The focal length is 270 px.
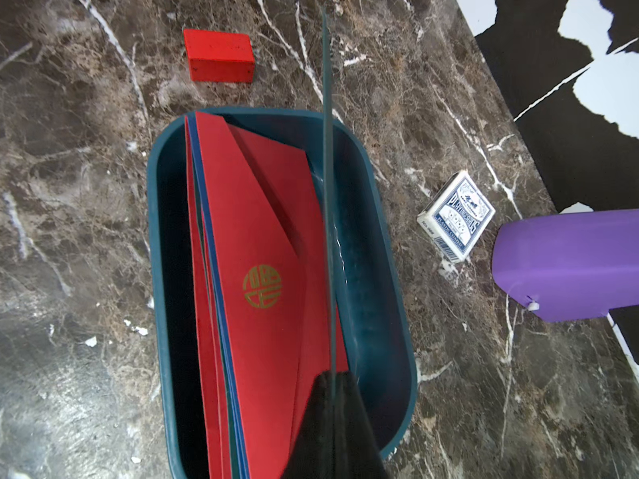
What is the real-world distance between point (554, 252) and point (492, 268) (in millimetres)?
67

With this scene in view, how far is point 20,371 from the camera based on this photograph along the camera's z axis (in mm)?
185

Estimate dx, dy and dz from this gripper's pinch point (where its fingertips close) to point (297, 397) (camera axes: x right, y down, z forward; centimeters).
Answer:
(-1.6, 4.4, 7.4)

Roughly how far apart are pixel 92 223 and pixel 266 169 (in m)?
0.141

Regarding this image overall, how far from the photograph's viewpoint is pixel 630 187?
13.84 inches

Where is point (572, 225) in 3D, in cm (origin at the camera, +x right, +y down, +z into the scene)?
(27.0, -1.4, 27.7)

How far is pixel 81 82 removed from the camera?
0.756 ft

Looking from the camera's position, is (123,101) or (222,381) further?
(123,101)

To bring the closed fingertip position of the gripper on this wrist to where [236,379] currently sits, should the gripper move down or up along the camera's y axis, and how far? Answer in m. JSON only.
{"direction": "down", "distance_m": 0.025}

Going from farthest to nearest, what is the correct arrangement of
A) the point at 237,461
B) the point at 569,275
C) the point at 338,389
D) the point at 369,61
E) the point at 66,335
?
the point at 369,61, the point at 569,275, the point at 66,335, the point at 237,461, the point at 338,389

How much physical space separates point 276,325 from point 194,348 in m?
0.053

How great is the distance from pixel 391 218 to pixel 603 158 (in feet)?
1.108

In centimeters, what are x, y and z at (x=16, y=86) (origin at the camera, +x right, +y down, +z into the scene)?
(-23.8, -11.3, 21.5)

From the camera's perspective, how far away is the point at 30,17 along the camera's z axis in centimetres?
22.8

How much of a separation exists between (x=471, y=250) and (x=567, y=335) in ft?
0.600

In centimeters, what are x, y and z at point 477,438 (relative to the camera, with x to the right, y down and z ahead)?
(16.6, 19.5, 28.1)

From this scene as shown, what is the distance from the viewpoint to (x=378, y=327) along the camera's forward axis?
0.236 m

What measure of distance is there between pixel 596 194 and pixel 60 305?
633mm

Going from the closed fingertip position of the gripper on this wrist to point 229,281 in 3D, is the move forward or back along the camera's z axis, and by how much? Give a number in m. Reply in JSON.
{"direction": "forward", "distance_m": 0.065}

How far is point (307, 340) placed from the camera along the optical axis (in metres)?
0.186

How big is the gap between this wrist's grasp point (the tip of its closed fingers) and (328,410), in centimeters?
2.1

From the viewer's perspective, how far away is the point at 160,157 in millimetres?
175

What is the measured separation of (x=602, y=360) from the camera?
367 millimetres

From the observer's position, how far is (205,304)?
0.164 metres

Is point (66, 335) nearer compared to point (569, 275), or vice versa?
point (66, 335)

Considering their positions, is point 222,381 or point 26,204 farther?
point 26,204

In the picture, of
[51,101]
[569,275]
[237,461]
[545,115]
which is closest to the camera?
[237,461]
